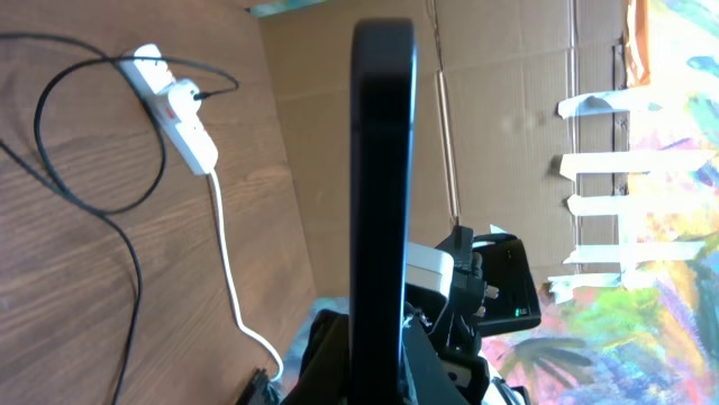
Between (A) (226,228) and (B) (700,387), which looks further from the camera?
(B) (700,387)

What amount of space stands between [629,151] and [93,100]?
42.62 inches

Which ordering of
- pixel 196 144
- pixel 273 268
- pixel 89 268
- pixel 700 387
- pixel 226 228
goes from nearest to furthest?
pixel 89 268
pixel 196 144
pixel 226 228
pixel 273 268
pixel 700 387

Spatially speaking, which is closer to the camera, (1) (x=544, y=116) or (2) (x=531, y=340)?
(1) (x=544, y=116)

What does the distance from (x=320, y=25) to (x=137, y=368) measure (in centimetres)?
83.1

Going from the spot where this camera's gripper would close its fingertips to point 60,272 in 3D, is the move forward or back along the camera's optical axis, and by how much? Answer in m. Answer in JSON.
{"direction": "forward", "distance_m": 0.285}

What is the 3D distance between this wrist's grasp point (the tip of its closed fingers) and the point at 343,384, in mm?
33

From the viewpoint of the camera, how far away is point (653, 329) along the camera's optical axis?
3.288 ft

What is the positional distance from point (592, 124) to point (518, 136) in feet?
0.57

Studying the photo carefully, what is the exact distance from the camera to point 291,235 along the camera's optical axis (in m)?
0.99

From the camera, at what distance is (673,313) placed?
0.98 meters

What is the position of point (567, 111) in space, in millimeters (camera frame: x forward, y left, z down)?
(883, -506, -223)

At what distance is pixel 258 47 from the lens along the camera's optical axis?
931 millimetres

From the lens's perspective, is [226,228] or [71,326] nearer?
[71,326]

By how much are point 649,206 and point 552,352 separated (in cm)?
48.8

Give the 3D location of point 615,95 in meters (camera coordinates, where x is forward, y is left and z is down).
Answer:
(0.857, -0.604, -0.257)

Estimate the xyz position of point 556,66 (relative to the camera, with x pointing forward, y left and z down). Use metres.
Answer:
(0.861, -0.467, -0.325)

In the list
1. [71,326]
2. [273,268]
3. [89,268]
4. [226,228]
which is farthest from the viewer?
[273,268]

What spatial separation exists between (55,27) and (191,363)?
0.47m

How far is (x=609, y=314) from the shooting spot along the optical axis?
3.309ft

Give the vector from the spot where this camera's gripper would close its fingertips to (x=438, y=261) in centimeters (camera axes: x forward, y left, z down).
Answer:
(8.0, -3.8, -0.6)

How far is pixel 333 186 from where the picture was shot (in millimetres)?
1035

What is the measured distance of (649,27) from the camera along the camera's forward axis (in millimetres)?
811

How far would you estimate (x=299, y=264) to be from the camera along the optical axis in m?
1.02

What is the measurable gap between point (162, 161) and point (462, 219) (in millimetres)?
740

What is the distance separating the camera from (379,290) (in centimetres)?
6.3

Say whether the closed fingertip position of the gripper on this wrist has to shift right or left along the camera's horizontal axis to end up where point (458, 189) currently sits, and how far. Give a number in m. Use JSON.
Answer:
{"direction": "right", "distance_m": 0.264}
